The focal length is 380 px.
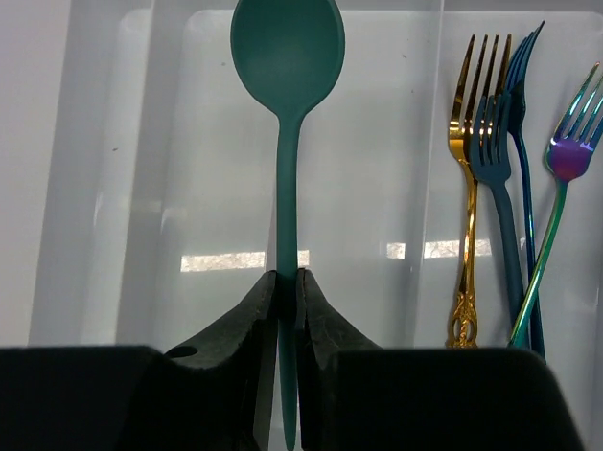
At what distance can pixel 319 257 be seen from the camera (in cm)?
23.5

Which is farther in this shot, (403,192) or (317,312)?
(403,192)

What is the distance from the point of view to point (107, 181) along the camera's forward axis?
0.836 ft

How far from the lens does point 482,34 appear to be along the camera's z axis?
0.23m

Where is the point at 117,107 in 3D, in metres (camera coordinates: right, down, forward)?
(-0.126, -0.081, 0.259)

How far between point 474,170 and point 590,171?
2.57 inches

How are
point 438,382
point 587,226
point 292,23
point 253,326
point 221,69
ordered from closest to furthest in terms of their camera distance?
point 438,382 → point 253,326 → point 292,23 → point 587,226 → point 221,69

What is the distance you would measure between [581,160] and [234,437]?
234 millimetres

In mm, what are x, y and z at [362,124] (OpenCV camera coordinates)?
(38, -64, 238)

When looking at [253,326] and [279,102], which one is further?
[279,102]

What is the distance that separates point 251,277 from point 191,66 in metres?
0.15

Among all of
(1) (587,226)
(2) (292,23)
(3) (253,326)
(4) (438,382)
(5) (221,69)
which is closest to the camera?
(4) (438,382)

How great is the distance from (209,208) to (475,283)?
0.17 m

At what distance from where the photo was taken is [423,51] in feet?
0.77

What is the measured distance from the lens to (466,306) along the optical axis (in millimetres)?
216

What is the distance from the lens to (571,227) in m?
0.21

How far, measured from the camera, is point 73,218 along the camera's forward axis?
26.5 cm

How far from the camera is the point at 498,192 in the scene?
216 mm

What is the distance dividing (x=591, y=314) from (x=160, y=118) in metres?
0.29

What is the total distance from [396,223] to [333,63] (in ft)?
0.41

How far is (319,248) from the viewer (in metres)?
0.23

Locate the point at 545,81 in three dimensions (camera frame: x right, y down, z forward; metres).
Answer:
(0.144, -0.085, 0.223)
